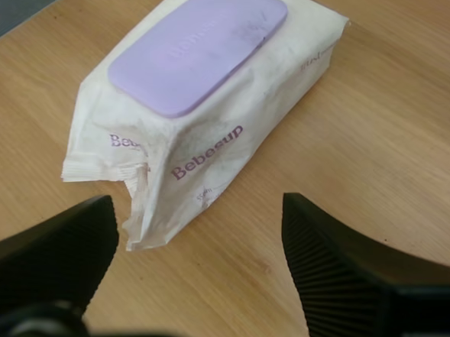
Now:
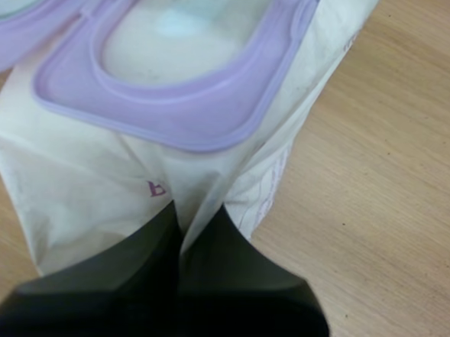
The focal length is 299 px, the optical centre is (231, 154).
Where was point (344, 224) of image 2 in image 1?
[300, 179]
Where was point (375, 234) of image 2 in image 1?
[321, 189]
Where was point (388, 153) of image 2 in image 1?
[351, 139]
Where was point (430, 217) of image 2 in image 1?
[370, 186]
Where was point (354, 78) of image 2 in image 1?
[340, 84]
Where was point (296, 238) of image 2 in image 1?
[264, 181]
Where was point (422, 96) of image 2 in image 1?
[397, 101]
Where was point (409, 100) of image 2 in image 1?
[384, 103]
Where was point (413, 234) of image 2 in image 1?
[352, 195]
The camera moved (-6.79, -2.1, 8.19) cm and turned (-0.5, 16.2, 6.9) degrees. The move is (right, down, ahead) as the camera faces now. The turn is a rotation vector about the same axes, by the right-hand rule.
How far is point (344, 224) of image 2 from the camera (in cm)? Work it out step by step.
Match in image 1: (300, 179)
Lens distortion: small
Without the rotation = (300, 179) rotated by (0.5, -16.2, -6.9) degrees = (217, 173)
Shift in x = 217 - 344 = -127 px
Pixels from centre = 217 - 231 = -14 px
Depth = (focal length * move right - pixels from centre * move ahead) / shift = (299 * (-6.79) - (-14) * 8.19) / (-127) = (-2030.21 - (-114.66)) / (-127) = -1915.55 / (-127) = 15.1 cm
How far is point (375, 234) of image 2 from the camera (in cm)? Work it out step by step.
Match in image 1: (321, 189)
Lens distortion: small
Without the rotation = (321, 189) rotated by (0.5, -16.2, -6.9) degrees = (237, 179)
Shift in x = 237 - 375 = -138 px
Pixels from centre = 237 - 231 = 6 px
Depth = (focal length * move right - pixels from centre * move ahead) / shift = (299 * (-6.79) - 6 * 8.19) / (-138) = (-2030.21 - 49.14) / (-138) = -2079.35 / (-138) = 15.1 cm
